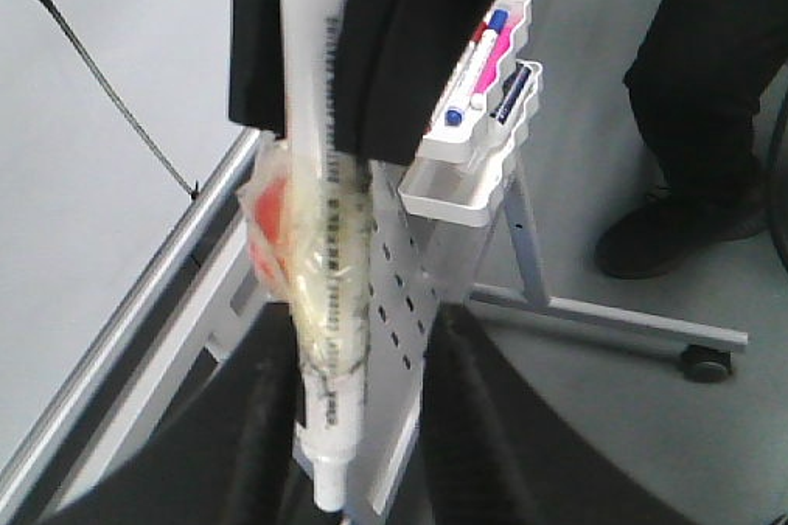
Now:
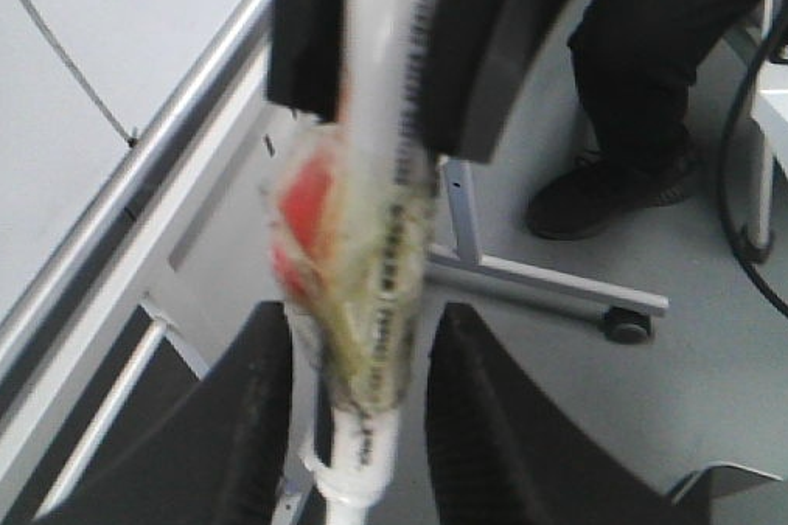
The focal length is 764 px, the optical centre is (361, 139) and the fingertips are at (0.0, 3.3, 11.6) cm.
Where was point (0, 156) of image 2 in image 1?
[78, 211]
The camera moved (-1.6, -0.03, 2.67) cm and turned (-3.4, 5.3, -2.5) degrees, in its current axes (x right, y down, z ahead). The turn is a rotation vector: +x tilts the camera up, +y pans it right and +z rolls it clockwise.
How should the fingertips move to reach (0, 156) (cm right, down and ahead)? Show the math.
Match in image 1: (78, 211)
Lens distortion: small
With the camera's turn undone = (78, 211) rotated by (3.4, -5.3, 2.5) degrees = (-6, 153)
Shift in x = -6 - 0 = -6 px, too small to triangulate
Depth ≈ 32.8 cm
Right of the camera ≈ -15.3 cm
Down from the camera ≈ 0.7 cm
From the fingertips = (right, down, depth) - fingertips = (-15.3, 0.7, 32.8) - (0.0, 3.3, 11.6) = (-15.3, -2.6, 21.2) cm
Would closing now pinch that exact spot? no
